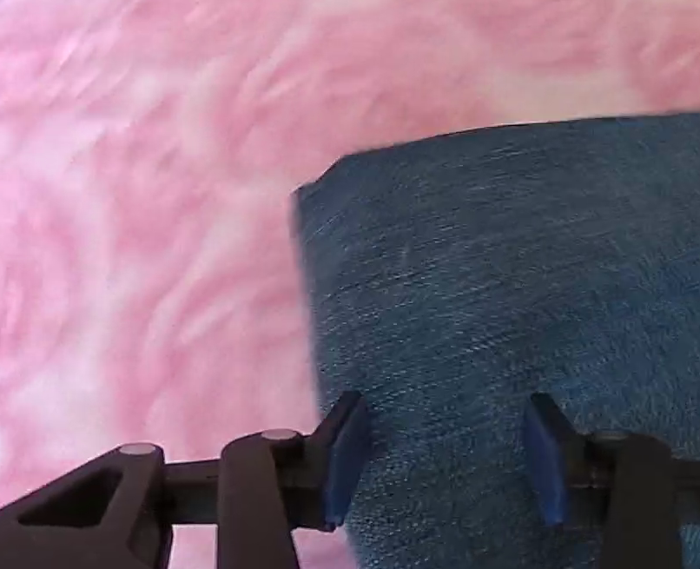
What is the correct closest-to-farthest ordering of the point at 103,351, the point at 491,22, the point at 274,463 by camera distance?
the point at 274,463 → the point at 103,351 → the point at 491,22

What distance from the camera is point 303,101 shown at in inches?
11.90

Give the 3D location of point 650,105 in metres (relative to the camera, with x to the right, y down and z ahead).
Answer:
(0.149, -0.091, 0.292)

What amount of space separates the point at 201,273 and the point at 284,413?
0.069 meters

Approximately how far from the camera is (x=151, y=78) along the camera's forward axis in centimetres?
32.0

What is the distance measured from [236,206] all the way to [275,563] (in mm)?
214

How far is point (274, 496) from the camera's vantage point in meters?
0.090

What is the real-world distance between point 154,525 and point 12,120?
30.1 cm

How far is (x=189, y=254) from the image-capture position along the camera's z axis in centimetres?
26.0

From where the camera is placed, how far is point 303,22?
337mm

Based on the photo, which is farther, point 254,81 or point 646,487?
point 254,81

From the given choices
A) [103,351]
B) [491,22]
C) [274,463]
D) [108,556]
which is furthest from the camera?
[491,22]

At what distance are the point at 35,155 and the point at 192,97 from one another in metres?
0.087

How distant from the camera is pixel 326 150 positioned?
285 millimetres

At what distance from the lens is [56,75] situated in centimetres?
32.8

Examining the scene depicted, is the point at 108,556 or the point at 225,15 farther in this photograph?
the point at 225,15

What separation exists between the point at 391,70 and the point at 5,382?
0.753 feet

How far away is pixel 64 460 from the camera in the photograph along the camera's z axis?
21.6cm

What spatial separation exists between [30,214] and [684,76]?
13.43 inches

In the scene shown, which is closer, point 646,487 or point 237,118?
point 646,487

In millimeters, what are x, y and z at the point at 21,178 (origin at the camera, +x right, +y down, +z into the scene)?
(-165, -50, 289)

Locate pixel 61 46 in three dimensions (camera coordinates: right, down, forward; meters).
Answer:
(-0.175, -0.136, 0.336)

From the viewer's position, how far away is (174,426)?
0.221 meters
